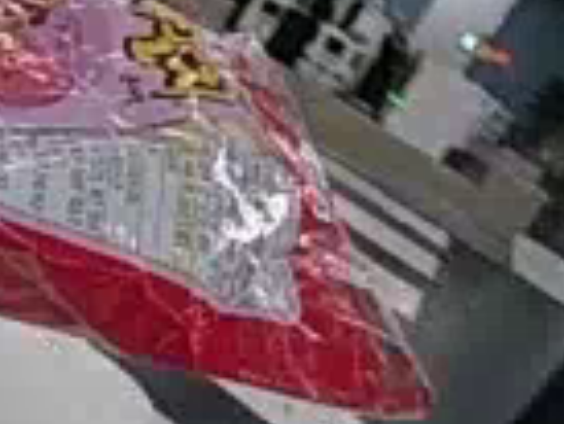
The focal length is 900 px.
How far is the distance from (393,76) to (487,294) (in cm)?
533.7

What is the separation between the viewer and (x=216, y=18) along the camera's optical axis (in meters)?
6.877

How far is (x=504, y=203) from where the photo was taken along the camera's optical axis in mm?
6682

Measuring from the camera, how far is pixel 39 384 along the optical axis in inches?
18.96

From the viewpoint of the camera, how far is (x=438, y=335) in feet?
13.178

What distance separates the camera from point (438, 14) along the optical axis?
447.76 inches

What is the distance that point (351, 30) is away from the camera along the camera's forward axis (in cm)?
948.5

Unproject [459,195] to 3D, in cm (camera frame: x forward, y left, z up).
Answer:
(721.4, -128.0, 13.2)

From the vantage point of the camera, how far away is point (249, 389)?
2471 millimetres

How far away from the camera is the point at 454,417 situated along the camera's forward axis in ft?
10.670

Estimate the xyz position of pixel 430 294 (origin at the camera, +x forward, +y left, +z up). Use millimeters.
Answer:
(4590, -679, -394)

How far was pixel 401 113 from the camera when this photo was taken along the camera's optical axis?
8.688 m

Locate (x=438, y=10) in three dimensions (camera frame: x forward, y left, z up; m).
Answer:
(11.373, -1.806, 2.447)
